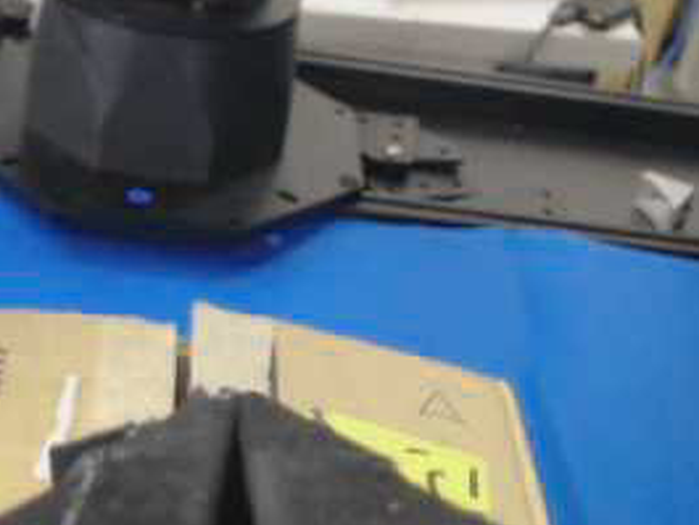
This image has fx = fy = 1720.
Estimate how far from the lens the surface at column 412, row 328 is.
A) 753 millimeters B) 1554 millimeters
A
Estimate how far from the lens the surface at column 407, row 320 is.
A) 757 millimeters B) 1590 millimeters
A
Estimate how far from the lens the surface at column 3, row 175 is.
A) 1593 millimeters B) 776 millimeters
B
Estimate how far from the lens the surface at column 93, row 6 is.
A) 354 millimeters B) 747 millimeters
B
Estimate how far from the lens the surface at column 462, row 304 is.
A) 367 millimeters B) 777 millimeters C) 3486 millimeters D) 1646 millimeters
B
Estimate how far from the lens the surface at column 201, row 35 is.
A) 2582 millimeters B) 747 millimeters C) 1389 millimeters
B
